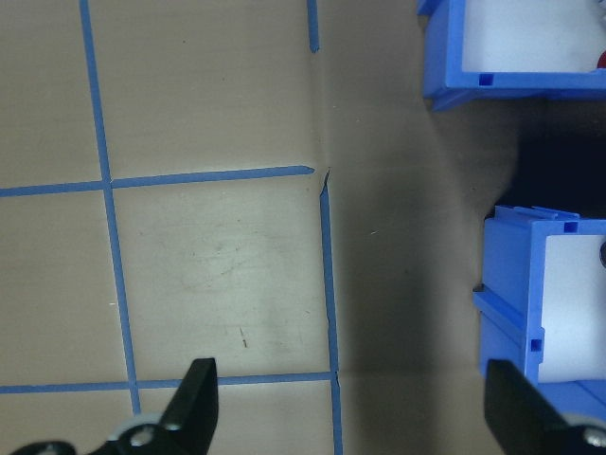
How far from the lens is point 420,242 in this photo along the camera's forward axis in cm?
48.5

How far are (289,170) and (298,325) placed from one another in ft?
0.58

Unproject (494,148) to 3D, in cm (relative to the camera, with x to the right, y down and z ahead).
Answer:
(20.0, -8.5, 46.7)

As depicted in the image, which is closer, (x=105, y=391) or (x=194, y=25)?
(x=194, y=25)

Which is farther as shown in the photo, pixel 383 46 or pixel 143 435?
pixel 383 46

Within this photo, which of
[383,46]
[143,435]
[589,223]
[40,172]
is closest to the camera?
[143,435]

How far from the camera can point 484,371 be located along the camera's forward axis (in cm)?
49.2

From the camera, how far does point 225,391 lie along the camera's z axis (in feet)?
1.71

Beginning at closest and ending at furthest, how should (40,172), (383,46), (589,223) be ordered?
(589,223) < (383,46) < (40,172)

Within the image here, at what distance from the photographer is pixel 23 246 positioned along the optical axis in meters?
0.51

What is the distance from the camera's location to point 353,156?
0.47 m

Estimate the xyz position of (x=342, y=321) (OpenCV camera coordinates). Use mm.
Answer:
(40, 107, 502)

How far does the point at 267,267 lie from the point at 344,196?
11.8 cm

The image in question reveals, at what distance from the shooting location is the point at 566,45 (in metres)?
0.43

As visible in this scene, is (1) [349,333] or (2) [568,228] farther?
(1) [349,333]

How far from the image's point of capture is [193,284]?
504mm

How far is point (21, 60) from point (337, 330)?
1.514 ft

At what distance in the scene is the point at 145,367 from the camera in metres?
0.52

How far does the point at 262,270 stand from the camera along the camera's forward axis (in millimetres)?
498

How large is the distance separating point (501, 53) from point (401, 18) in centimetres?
10.6

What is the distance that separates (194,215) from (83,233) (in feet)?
0.43

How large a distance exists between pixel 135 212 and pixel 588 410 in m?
0.52

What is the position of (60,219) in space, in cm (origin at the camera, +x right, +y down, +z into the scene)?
(-28.3, -1.0, 50.1)
